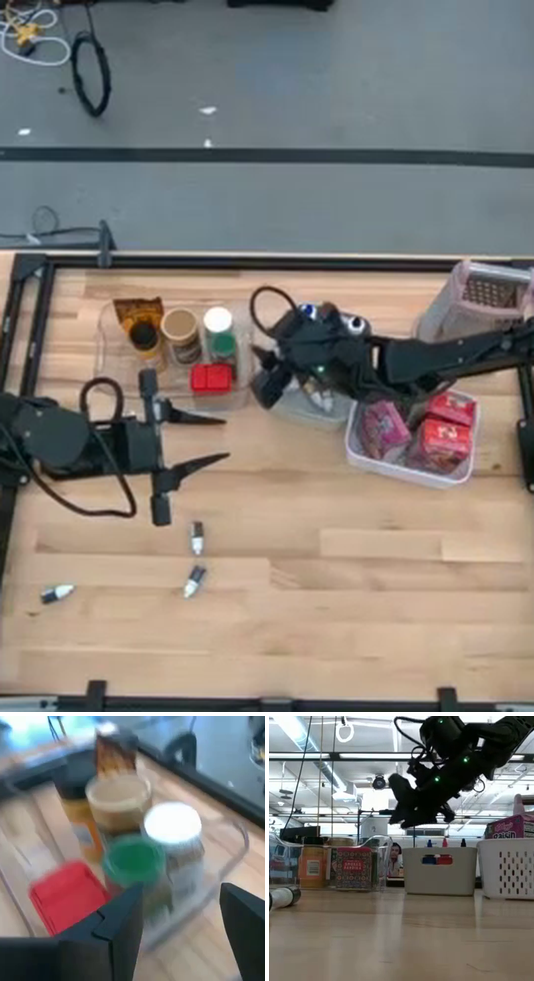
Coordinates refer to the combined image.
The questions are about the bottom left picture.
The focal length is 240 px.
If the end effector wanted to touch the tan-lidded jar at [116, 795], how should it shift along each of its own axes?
Left by 0.054 metres / up by 0.027 metres / forward by 0.115 metres
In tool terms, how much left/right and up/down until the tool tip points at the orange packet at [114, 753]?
Left by 0.066 metres / up by 0.063 metres
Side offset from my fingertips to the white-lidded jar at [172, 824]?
Left by 0.005 metres
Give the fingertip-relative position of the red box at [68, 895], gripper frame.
Left by 0.082 metres / down by 0.037 metres / forward by 0.056 metres
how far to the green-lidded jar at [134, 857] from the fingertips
0.066 metres
